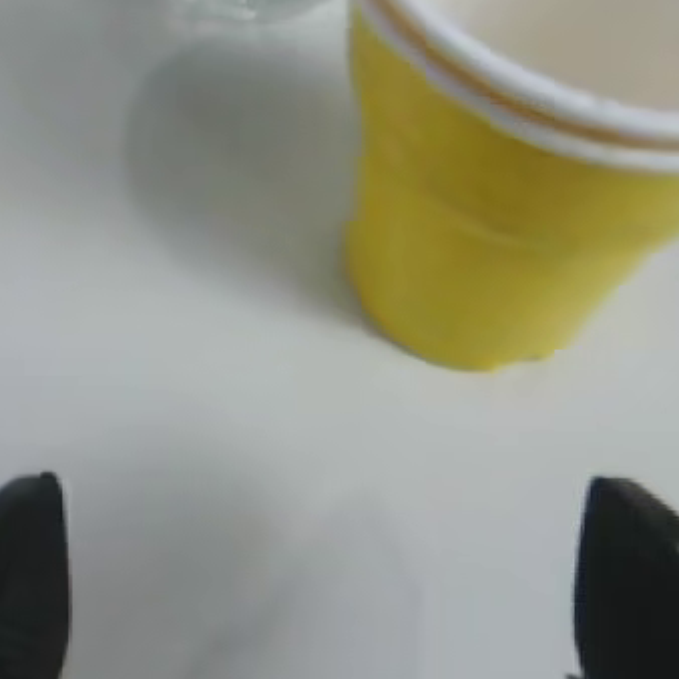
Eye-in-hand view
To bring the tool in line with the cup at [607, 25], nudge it right.
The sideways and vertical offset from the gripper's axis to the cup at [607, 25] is 42 mm right and 59 mm up.
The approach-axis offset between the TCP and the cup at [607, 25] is 49 mm.
